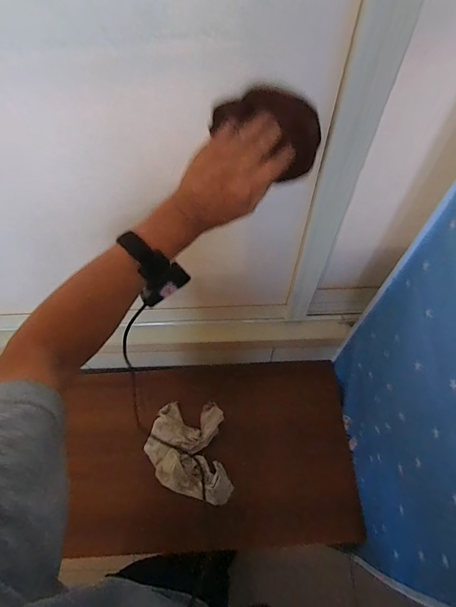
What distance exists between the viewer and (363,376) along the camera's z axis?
715mm

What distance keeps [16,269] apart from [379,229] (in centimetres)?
92.4

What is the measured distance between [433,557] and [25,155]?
42.42 inches

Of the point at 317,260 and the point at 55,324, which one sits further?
the point at 317,260

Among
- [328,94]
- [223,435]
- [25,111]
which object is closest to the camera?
[328,94]

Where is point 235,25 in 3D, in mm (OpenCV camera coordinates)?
(7, -245, 311)

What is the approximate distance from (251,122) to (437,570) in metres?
0.580

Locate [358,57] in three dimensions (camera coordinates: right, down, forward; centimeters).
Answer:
(12.0, -22.7, 32.7)

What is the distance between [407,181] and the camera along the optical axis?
20.19 inches

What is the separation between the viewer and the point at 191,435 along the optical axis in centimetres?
82.5

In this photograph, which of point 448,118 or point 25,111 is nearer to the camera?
point 448,118

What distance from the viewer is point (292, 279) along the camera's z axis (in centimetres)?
67.7

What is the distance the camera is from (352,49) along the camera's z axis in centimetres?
32.4

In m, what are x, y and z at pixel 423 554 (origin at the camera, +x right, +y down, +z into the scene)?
(0.263, 0.337, 0.476)

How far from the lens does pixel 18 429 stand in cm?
27.8

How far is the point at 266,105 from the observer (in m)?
0.357

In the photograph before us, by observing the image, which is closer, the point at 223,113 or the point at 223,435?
the point at 223,113

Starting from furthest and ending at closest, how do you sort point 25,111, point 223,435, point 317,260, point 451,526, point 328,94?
point 223,435 → point 25,111 → point 317,260 → point 451,526 → point 328,94

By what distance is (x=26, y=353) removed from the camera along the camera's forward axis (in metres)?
0.362

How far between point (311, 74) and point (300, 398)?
0.722 meters

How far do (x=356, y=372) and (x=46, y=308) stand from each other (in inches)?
24.28

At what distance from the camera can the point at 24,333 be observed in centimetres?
36.6

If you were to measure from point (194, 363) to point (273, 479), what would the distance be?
0.347m
